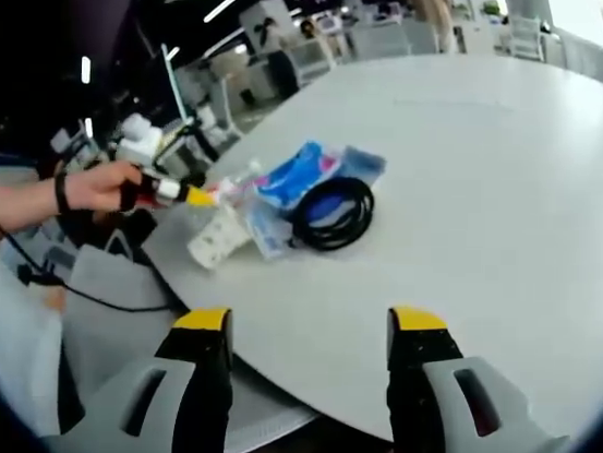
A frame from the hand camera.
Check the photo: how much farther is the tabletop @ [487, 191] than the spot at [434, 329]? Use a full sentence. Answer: The depth gap between the spot at [434, 329] and the farther tabletop @ [487, 191] is 14.1 cm.
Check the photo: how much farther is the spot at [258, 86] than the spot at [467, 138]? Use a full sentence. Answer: The depth gap between the spot at [467, 138] and the farther spot at [258, 86] is 327.1 cm.
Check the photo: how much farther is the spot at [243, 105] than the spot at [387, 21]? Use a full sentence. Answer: The depth gap between the spot at [387, 21] and the farther spot at [243, 105] is 211.5 cm.
